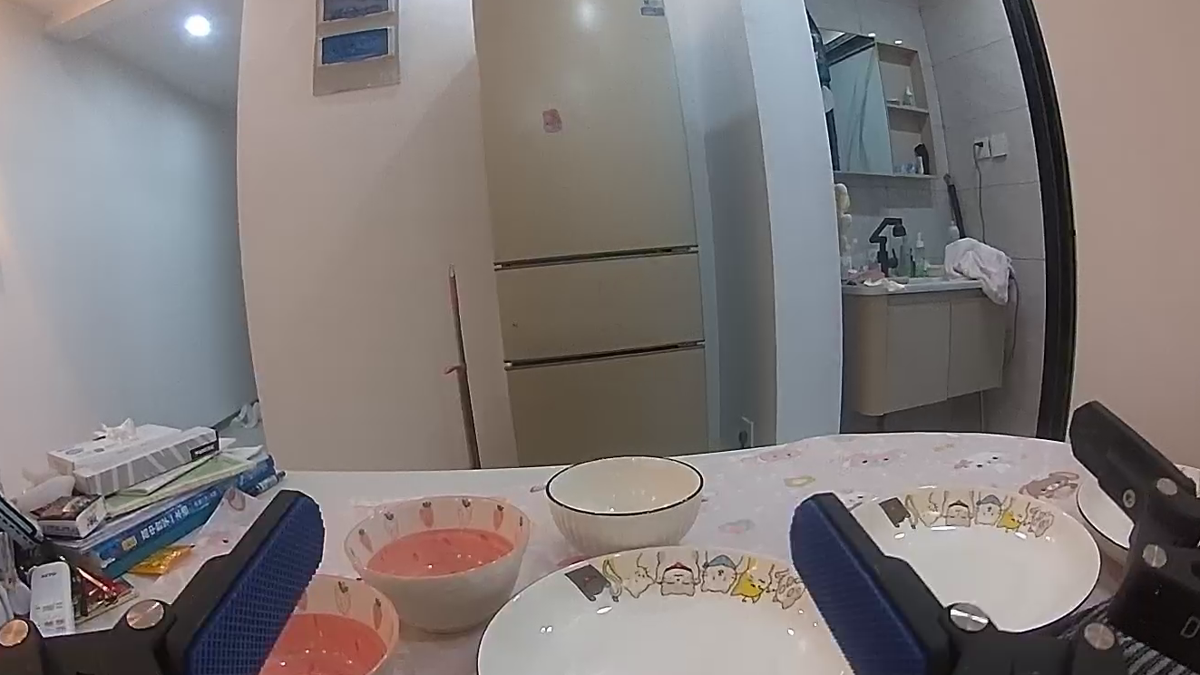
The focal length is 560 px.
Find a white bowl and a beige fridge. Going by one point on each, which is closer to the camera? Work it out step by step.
White bowl: at (462, 582), depth ≈ 29.0 cm
Beige fridge: at (598, 270), depth ≈ 137.8 cm
Comparison: 29.0 < 137.8
Closer to the camera: white bowl
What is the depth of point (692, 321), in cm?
141.4
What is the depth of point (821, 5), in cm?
185.5
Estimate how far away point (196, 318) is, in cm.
317.5
